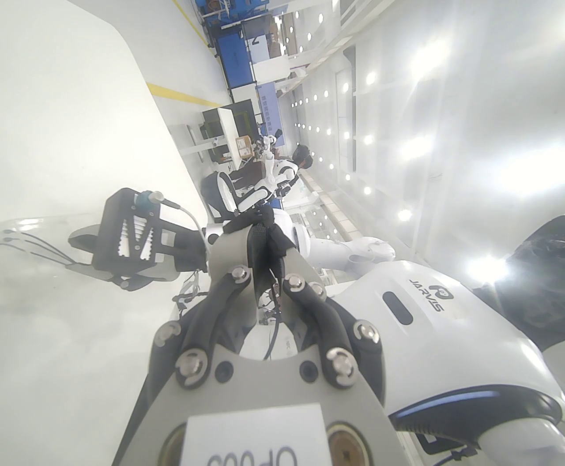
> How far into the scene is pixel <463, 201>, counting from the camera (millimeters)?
3528 mm
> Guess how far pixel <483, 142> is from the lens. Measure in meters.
3.105 m
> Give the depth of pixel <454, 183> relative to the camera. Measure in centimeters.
359.7 cm
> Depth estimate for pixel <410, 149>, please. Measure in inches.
167.2 in
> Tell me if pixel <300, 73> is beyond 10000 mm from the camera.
Nope
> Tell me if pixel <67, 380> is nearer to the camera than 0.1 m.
Nope
